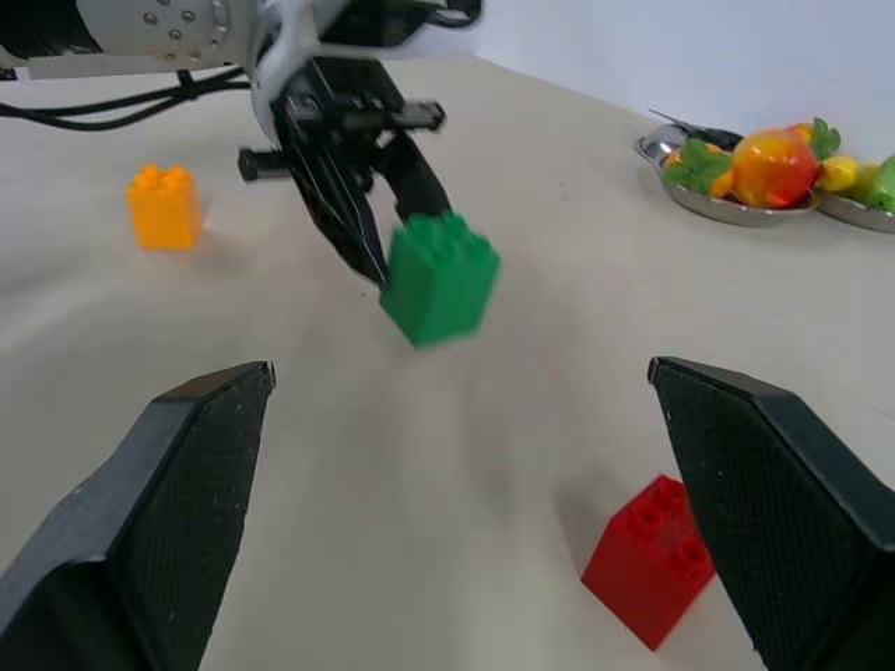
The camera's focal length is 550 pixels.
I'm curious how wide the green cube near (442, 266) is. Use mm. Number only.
41
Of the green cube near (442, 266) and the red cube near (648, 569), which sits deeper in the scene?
green cube
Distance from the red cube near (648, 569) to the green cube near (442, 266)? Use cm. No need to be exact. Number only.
12
